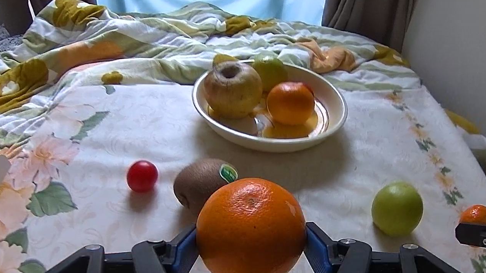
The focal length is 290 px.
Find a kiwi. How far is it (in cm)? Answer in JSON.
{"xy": [198, 185], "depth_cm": 23.5}
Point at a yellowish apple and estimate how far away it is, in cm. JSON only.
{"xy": [232, 90], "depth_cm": 30.9}
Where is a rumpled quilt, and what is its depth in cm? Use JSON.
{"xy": [98, 43], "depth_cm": 78.0}
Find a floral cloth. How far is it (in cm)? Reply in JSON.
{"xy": [107, 135], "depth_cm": 32.4}
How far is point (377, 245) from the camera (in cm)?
24.3
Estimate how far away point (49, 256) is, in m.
0.20
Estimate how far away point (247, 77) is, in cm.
31.5
